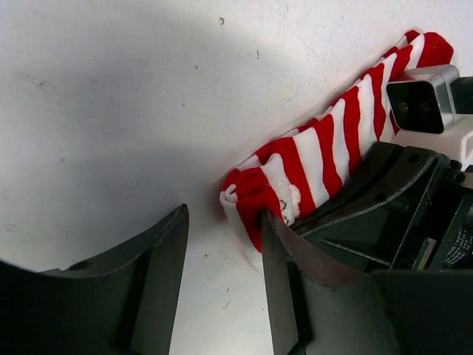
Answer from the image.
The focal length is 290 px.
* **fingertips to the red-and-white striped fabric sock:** 5.9 centimeters.
